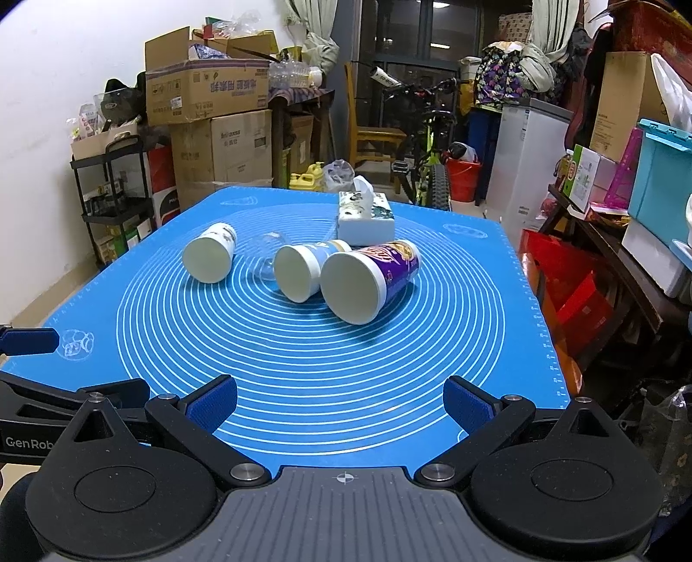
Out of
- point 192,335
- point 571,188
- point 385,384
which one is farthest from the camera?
point 571,188

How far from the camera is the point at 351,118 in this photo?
74.68 inches

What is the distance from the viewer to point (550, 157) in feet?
3.772

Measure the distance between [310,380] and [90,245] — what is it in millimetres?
1481

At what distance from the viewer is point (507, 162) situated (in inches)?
57.39

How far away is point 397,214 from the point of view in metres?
0.636

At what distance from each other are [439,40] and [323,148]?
182.5 centimetres

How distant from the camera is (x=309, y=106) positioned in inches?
61.64

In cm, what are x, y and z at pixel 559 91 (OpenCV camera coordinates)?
(139.7, -138.4, 138.8)

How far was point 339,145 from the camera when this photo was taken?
7.215 ft

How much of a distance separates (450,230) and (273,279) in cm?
36.4

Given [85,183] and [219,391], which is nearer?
[219,391]

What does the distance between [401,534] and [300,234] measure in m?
0.536

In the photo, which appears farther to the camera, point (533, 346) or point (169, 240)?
point (169, 240)

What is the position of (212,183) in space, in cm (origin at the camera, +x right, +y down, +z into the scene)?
(-49.6, -45.9, 109.6)

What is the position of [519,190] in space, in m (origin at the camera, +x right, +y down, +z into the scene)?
(0.847, -0.551, 1.320)

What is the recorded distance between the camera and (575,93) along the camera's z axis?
4.271 feet

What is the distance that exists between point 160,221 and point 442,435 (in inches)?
54.37

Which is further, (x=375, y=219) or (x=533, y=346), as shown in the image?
(x=375, y=219)

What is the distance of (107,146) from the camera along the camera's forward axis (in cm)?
81.7

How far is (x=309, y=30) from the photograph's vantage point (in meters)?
1.519

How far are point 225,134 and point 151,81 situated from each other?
38.4 cm

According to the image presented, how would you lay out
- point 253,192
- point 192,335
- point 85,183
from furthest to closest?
point 85,183, point 253,192, point 192,335
